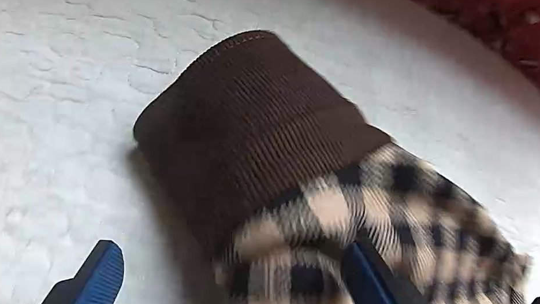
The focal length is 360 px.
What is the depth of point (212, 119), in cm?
14.8
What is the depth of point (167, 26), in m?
0.214
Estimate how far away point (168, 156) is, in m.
0.160
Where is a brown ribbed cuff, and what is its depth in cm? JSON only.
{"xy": [249, 125], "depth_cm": 14.2}
